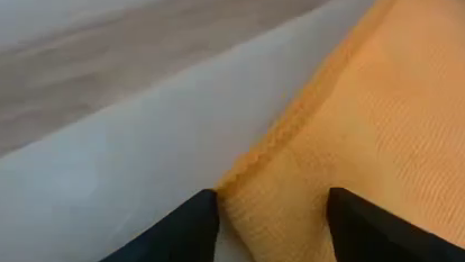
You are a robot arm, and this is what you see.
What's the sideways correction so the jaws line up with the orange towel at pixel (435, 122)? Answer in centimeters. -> right 6.3 centimeters
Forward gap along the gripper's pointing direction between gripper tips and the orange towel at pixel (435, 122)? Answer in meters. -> 0.031 meters
